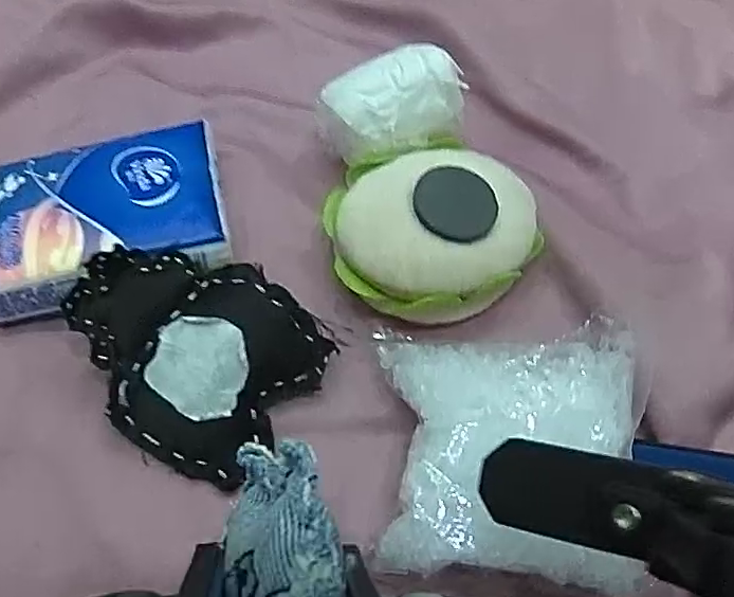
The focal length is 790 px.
How far into the scene is the pink bedspread at (658, 40), counting from the camera, in cm?
31.5
which is deeper the small blue denim plush at (277, 548) or point (430, 268)
point (430, 268)
Less than 38 centimeters between the lens and the blue tissue pack at (105, 210)? Return a boolean.
True
What's the as-the-crow-flies distance from the black stitched plush at (194, 359) to the pink bedspread at (658, 40), in cm?
24.5
Distance, the small blue denim plush at (277, 548) to the burger-shaped plush at (437, 230), in cm?
11.3
From this vantage point, how far off is the burger-shaped plush at (437, 230), in cm?
21.2
For this image, is the camera closer to point (613, 243) or not, when compared with the black stitched plush at (194, 359)? Return a boolean.
False
